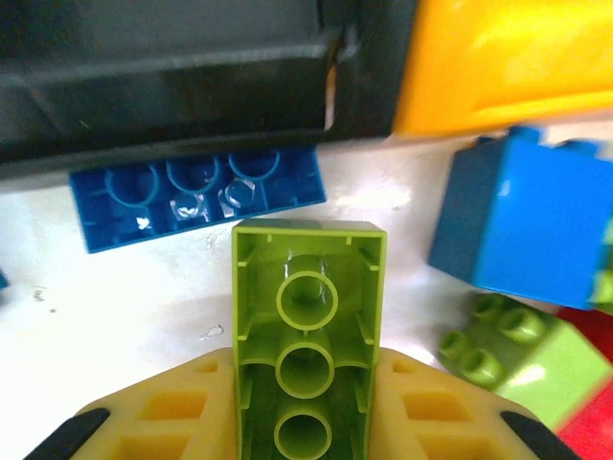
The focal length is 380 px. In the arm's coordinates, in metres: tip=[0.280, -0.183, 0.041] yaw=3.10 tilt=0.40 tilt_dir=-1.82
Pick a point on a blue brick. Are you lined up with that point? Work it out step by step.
Blue brick: pixel (196, 197)
Spot straight below the gripper: (303, 370)
Error right in the image ≈ -0.028 m
Error up in the image ≈ 0.043 m
Image right, in the arm's axes = (cos(yaw), sin(yaw)) = (cos(3.10), sin(3.10)) = (-0.999, 0.042)
Image up, in the arm's axes = (-sin(yaw), cos(yaw)) = (-0.042, -0.999)
Move = error right × image right + error up × image up = -0.028 × (-0.999, 0.042) + 0.043 × (-0.042, -0.999) = (0.026, -0.044) m
Goal = tip + move = (0.280, -0.183) + (0.026, -0.044) = (0.306, -0.227) m
Distance to move = √(0.026² + (-0.044)²) = 0.051 m
Lined up (within 0.02 m)? 0.051 ≥ 0.02, so no
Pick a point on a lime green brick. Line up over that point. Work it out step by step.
Lime green brick: pixel (307, 296)
Spot straight below the gripper: (303, 370)
Error right in the image ≈ 0.001 m
Error up in the image ≈ 0.019 m
Image right, in the arm's axes = (cos(yaw), sin(yaw)) = (cos(3.10), sin(3.10)) = (-0.999, 0.042)
Image up, in the arm's axes = (-sin(yaw), cos(yaw)) = (-0.042, -0.999)
Move = error right × image right + error up × image up = 0.001 × (-0.999, 0.042) + 0.019 × (-0.042, -0.999) = (-0.002, -0.019) m
Goal = tip + move = (0.280, -0.183) + (-0.002, -0.019) = (0.278, -0.202) m
Distance to move = √((-0.002)² + (-0.019)²) = 0.019 m
Lined up before the move (within 0.02 m)? 0.019 < 0.02, so yes
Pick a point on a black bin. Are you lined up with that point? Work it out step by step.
Black bin: pixel (171, 77)
Spot straight below the gripper: (303, 370)
Error right in the image ≈ -0.028 m
Error up in the image ≈ 0.066 m
Image right, in the arm's axes = (cos(yaw), sin(yaw)) = (cos(3.10), sin(3.10)) = (-0.999, 0.042)
Image up, in the arm's axes = (-sin(yaw), cos(yaw)) = (-0.042, -0.999)
Move = error right × image right + error up × image up = -0.028 × (-0.999, 0.042) + 0.066 × (-0.042, -0.999) = (0.025, -0.067) m
Goal = tip + move = (0.280, -0.183) + (0.025, -0.067) = (0.305, -0.250) m
Distance to move = √(0.025² + (-0.067)²) = 0.072 m
Lined up (within 0.02 m)? 0.072 ≥ 0.02, so no
